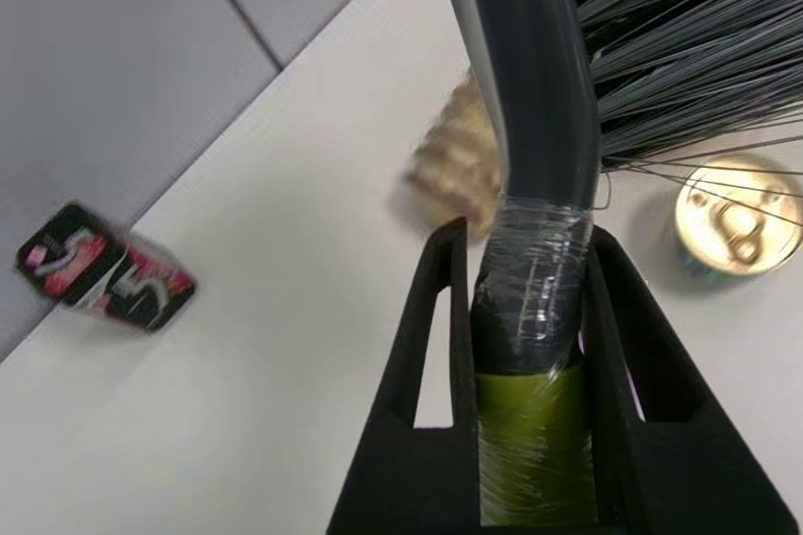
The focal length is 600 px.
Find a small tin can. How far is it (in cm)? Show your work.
Position in the image: (739, 206)
Opposite edges: (731, 155), (751, 275)
Size in pixels = √((751 - 731)² + (275 - 155)²) = 122 px
Physical size ≈ 6.5 cm
Distance = focal length · physical size / size in pixels = 600 · 6.5 / 122 = 32.0 cm
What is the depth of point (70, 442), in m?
0.351
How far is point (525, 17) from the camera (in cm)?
9.0
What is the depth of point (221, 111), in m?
0.402
